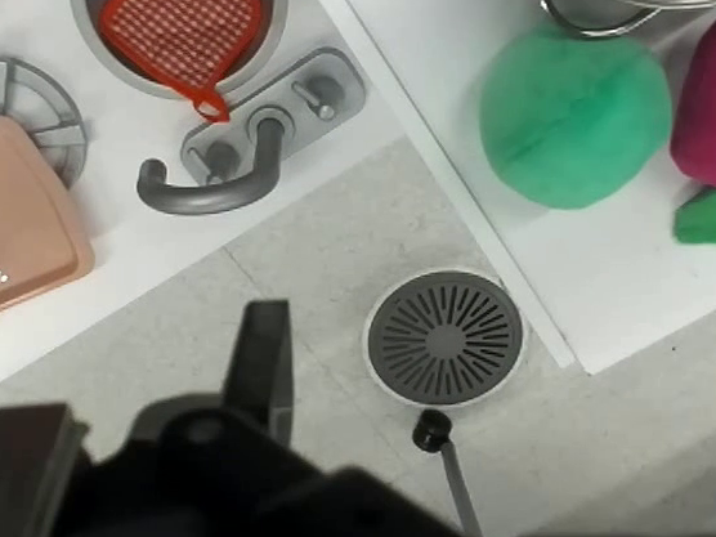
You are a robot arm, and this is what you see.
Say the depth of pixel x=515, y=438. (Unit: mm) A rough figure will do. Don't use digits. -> One thousand four hundred fifty-seven millimetres
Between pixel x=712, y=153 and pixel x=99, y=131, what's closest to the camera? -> Pixel x=712, y=153
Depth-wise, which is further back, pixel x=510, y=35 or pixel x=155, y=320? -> Pixel x=155, y=320
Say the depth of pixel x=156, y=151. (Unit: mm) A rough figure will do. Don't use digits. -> Seven hundred sixty-seven millimetres
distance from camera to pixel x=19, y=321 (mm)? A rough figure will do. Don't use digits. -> Eight hundred twenty-seven millimetres
